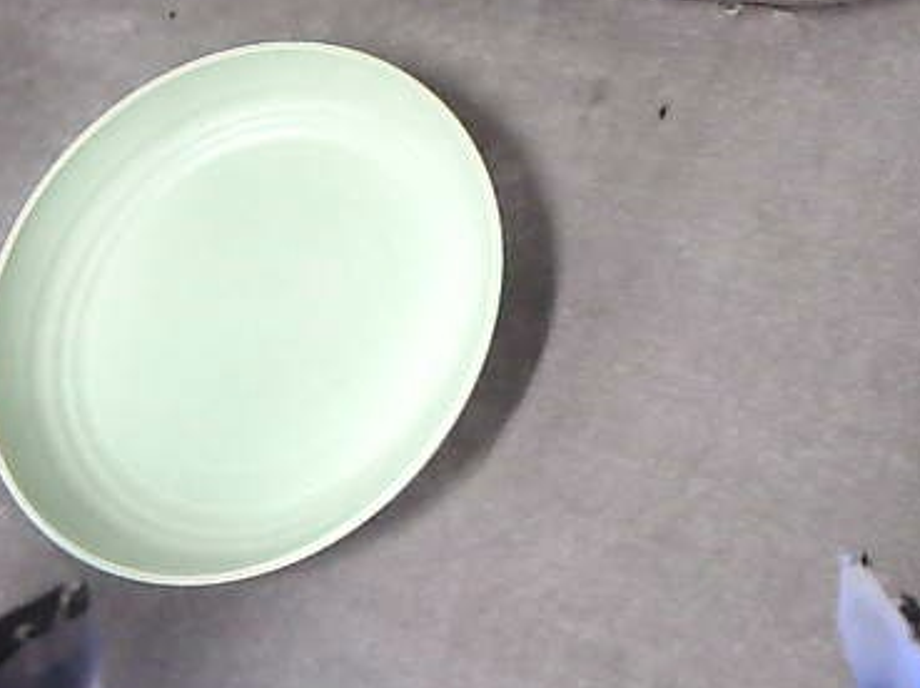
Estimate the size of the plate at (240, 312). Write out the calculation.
Real size ≈ 19.4 cm
Edges: (34, 519), (444, 108)
Size in the image = √((444 − 34)² + (519 − 108)²) = 581 px
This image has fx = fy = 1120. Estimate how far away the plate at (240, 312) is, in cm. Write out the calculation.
Depth = focal length × real size ÷ size in the image = 1120 × 19.4 ÷ 581 = 37.4 cm
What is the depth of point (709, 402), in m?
0.346
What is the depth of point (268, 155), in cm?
41.5
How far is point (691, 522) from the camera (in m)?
0.336
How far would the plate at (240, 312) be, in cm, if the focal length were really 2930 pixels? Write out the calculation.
Depth = focal length × real size ÷ size in the image = 2930 × 19.4 ÷ 581 = 97.8 cm
